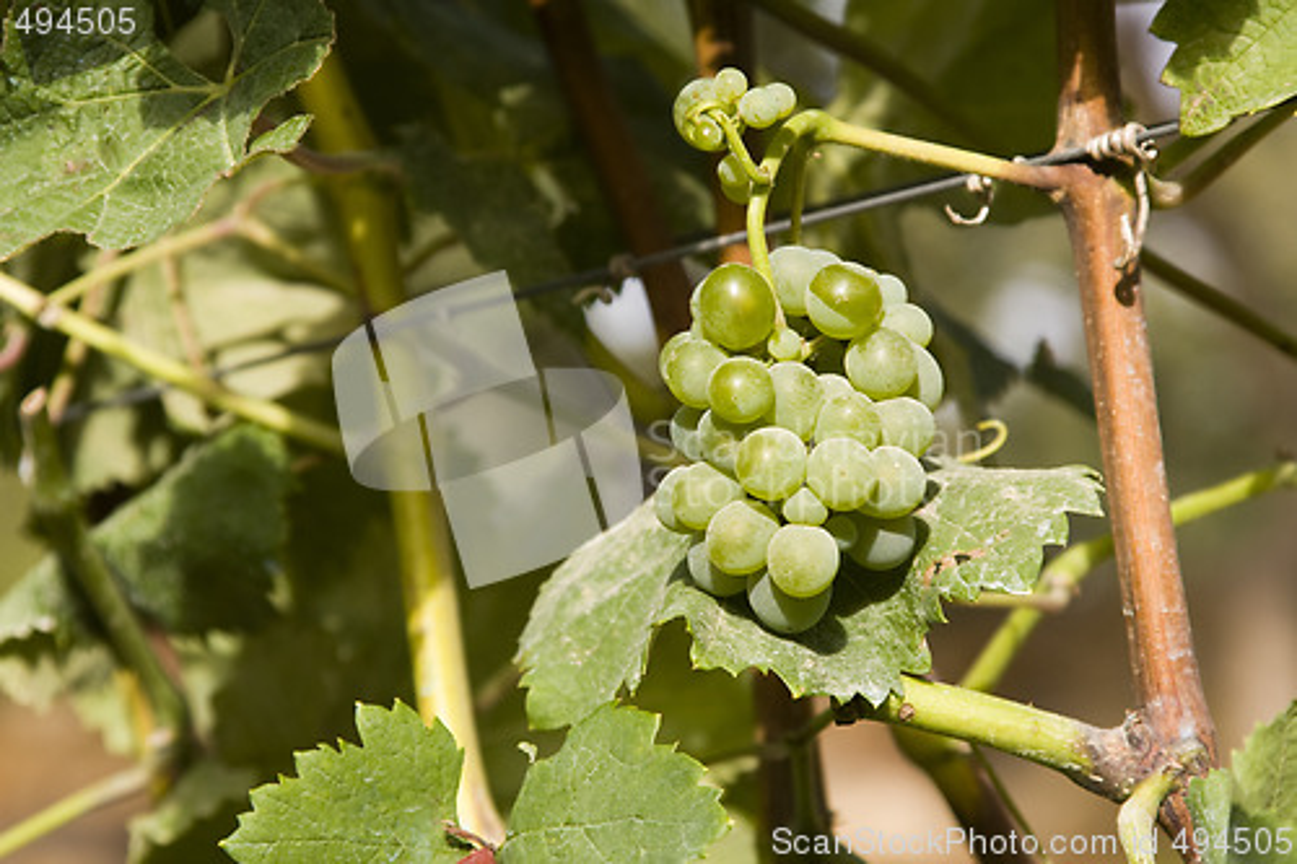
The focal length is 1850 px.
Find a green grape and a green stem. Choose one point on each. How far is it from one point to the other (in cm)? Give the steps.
Green grape: at (737, 307), depth ≈ 30.4 cm
Green stem: at (408, 507), depth ≈ 44.4 cm
Difference in the image plane ≈ 8.2 cm
Depth difference = 44.4 - 30.4 = 14.0 cm
Straight-line distance = √(difference in the image plane² + depth difference²) = √(8.2² + 14.0²) = 16.2 cm
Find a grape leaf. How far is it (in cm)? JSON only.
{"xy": [823, 649], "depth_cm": 31.4}
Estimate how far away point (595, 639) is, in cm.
34.6
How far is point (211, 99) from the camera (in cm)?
35.6
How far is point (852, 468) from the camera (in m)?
0.298
